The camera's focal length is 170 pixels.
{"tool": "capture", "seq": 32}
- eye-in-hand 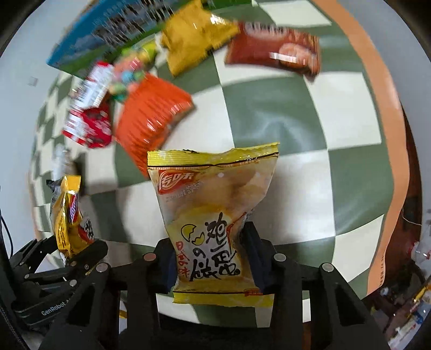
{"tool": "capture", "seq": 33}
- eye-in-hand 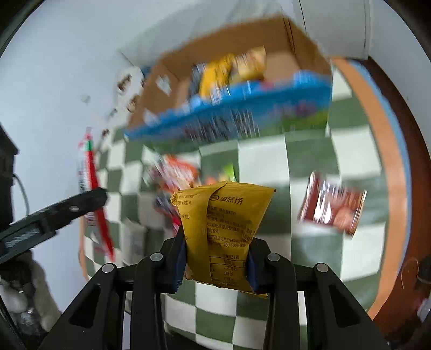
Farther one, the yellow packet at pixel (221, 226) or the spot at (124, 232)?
The spot at (124, 232)
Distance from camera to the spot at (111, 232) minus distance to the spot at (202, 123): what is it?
Roughly 11.4 cm
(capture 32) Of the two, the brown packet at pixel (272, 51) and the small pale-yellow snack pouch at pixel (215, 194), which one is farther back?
The brown packet
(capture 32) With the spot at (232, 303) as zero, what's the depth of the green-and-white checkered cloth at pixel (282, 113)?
Roughly 4.2 cm
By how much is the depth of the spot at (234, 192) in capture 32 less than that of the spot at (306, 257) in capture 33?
9.4 cm
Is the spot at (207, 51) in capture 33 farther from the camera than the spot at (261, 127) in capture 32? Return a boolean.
True
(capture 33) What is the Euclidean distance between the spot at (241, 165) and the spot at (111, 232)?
Roughly 37.4 cm
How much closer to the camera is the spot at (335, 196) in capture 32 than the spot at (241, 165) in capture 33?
13.6 cm
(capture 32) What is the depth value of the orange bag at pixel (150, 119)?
Roughly 14.2 cm
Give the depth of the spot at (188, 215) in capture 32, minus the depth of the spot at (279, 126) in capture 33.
-14.9 cm
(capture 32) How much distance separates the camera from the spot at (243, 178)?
Roughly 9.0 cm
